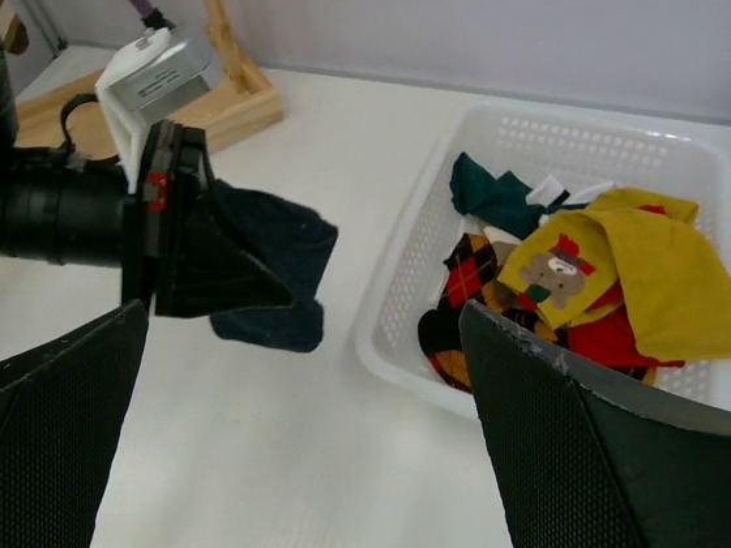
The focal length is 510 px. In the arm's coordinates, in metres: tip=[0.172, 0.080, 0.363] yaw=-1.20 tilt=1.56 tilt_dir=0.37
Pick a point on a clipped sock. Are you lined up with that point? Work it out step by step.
Clipped sock: at (294, 242)
Spot straight below the gripper: (361, 531)
Gap right in the picture ≈ -0.021 m
Gap up in the picture ≈ 0.115 m
Picture right, in the arm's axes = (cos(yaw), sin(yaw)) = (cos(-1.20), sin(-1.20)) = (0.362, -0.932)
Picture up, in the arm's axes = (-sin(yaw), cos(yaw)) = (0.932, 0.362)
Move = gap right * picture right + gap up * picture up = -0.021 * (0.362, -0.932) + 0.115 * (0.932, 0.362) = (0.100, 0.061) m
New position = tip + move = (0.172, 0.080) + (0.100, 0.061) = (0.272, 0.141) m
Length of the move = sqrt(0.100^2 + 0.061^2) = 0.117 m
Lined up (within 0.02 m)? 0.117 >= 0.02, so no
